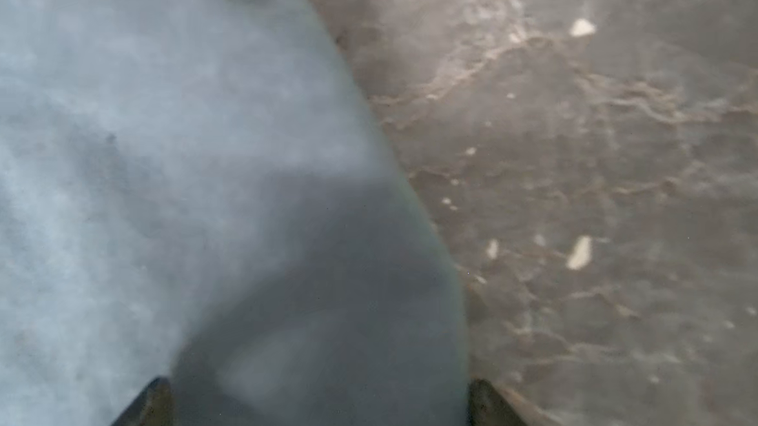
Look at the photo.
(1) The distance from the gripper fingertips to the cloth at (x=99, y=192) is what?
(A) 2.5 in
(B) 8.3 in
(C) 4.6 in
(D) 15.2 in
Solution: (A) 2.5 in
